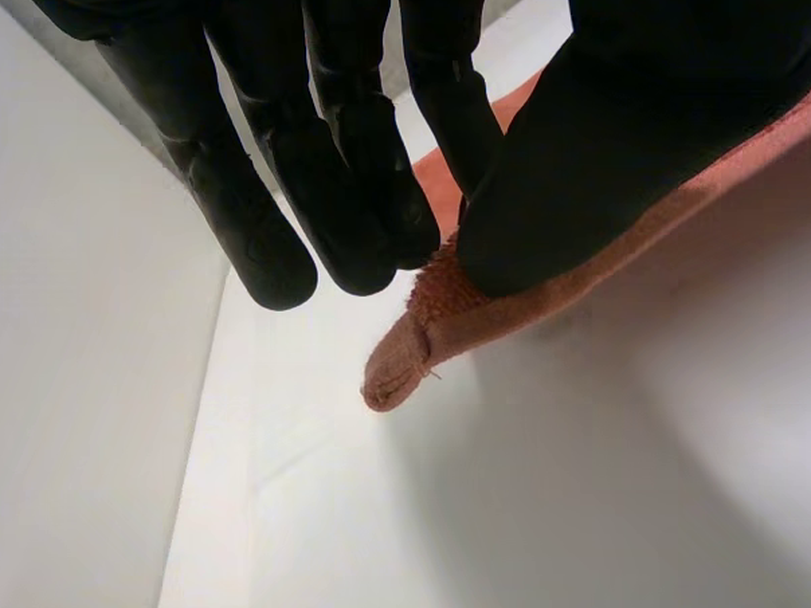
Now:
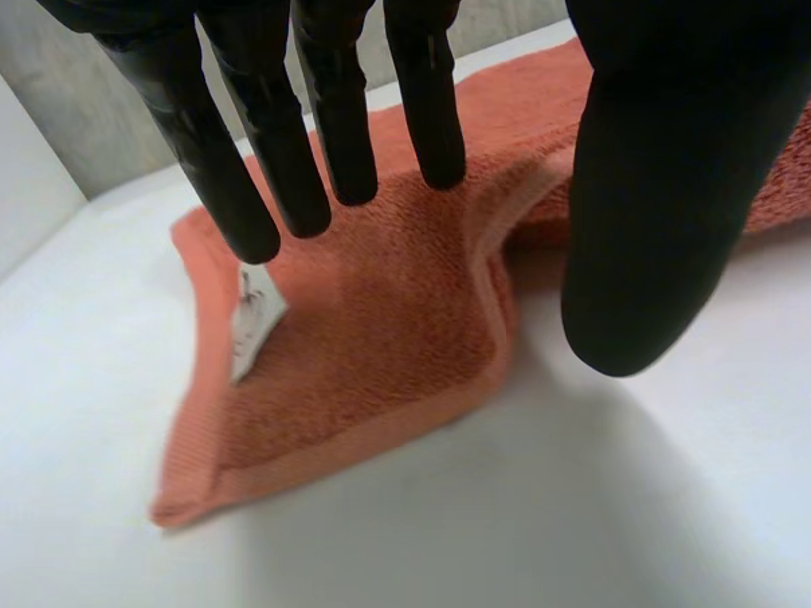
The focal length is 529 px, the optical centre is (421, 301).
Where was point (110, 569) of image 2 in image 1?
[489, 420]
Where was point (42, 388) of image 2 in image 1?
[341, 357]
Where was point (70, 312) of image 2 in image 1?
[310, 309]
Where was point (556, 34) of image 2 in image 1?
out of view
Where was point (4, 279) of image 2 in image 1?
[220, 306]
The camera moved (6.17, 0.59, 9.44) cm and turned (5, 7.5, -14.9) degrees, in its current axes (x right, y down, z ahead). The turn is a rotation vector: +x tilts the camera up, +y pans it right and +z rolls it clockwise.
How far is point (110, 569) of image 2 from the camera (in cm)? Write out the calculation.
In image 1: (489, 420)
Lens distortion: small
Corrected for the turn = (489, 420) rotated by (-5, -7.5, 14.9) degrees = (381, 473)
Shift in x = 381 - 110 = 271 px
Pixels from centre = 381 - 421 = -40 px
Depth = (focal length × move right - pixels from centre × move ahead) / shift = (529 × 6.17 - (-40) × 9.44) / 271 = (3263.93 - (-377.6)) / 271 = 3641.53 / 271 = 13.4 cm
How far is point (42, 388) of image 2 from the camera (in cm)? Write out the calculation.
In image 1: (341, 357)
Lens distortion: small
Corrected for the turn = (341, 357) rotated by (-5, -7.5, 14.9) degrees = (249, 373)
Shift in x = 249 - 42 = 207 px
Pixels from centre = 249 - 421 = -172 px
Depth = (focal length × move right - pixels from centre × move ahead) / shift = (529 × 6.17 - (-172) × 9.44) / 207 = (3263.93 - (-1623.68)) / 207 = 4887.61 / 207 = 23.6 cm
